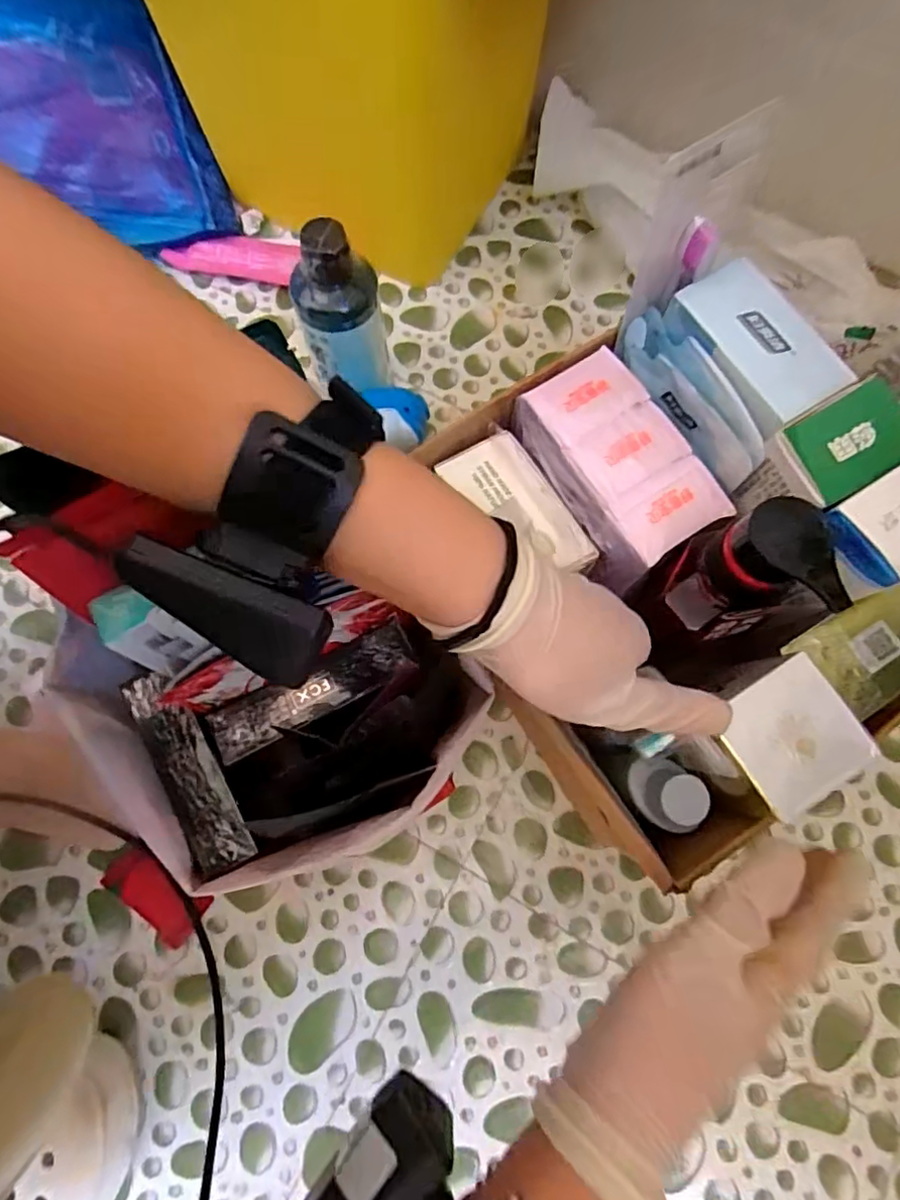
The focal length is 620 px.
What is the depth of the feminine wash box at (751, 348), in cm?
31.7
